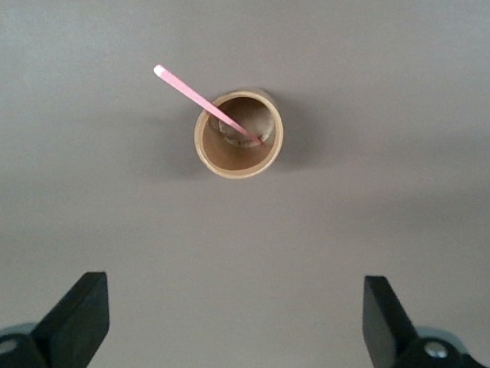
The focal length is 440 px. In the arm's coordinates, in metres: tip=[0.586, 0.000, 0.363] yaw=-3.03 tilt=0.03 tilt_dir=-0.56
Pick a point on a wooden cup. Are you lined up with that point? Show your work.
Wooden cup: at (239, 149)
Spot straight below the gripper: (259, 163)
Offset right in the picture ≈ -0.025 m
Offset up in the picture ≈ -0.001 m
Picture right, in the arm's axes = (cos(yaw), sin(yaw)) = (cos(-3.03), sin(-3.03)) = (-0.994, -0.111)
Picture up, in the arm's axes = (-sin(yaw), cos(yaw)) = (0.111, -0.994)
Move = offset right × picture right + offset up × picture up = -0.025 × (-0.994, -0.111) + (-0.001) × (0.111, -0.994) = (0.025, 0.004) m
Target = tip + move = (0.586, 0.000) + (0.025, 0.004) = (0.611, 0.004) m
Distance to move = √(0.025² + 0.004²) = 0.025 m
Lined up (within 0.02 m)? 0.025 ≥ 0.02, so no
